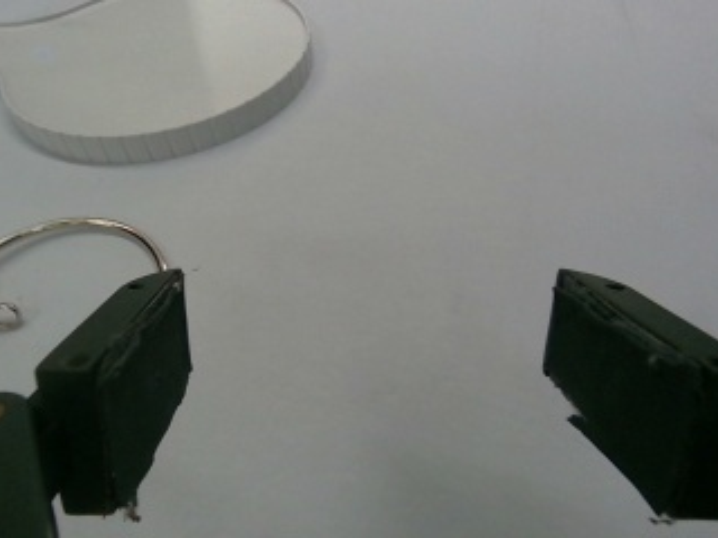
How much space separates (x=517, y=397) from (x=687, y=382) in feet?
0.298

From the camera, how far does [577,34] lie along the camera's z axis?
0.286 m

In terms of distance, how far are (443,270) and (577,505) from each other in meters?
0.084

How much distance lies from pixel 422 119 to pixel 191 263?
0.427 feet

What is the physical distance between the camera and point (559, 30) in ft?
0.946

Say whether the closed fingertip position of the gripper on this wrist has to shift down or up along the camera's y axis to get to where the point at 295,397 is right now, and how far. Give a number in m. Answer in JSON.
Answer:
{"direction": "down", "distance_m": 0.034}

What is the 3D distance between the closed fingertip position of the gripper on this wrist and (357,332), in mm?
56

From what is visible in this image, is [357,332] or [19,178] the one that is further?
[19,178]

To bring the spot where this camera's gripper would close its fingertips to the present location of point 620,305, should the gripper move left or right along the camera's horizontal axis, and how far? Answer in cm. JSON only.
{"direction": "right", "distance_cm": 4.1}

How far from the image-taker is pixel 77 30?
281 millimetres

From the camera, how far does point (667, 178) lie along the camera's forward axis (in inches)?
8.40

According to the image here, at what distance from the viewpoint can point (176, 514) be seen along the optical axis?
13.1cm

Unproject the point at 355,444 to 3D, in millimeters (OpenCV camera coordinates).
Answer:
(-1, 52, 144)

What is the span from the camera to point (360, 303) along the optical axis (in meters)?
0.174

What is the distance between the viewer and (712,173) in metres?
0.215

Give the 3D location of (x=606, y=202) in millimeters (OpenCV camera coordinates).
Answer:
(100, -27, 204)

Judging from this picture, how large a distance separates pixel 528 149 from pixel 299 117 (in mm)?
109

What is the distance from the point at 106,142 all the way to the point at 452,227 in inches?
6.23

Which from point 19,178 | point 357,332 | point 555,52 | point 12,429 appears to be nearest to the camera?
point 12,429

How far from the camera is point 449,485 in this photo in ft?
0.451

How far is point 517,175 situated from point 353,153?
0.237 ft

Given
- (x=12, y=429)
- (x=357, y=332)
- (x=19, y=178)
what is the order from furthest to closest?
(x=19, y=178), (x=357, y=332), (x=12, y=429)

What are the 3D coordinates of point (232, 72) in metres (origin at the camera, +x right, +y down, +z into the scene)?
(-0.065, -0.101, 0.245)

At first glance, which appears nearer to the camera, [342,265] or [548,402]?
[548,402]

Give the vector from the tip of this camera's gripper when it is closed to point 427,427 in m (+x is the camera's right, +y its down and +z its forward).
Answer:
(0.019, 0.041, 0.035)

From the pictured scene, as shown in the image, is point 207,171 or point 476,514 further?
point 207,171

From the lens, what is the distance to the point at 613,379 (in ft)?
0.259
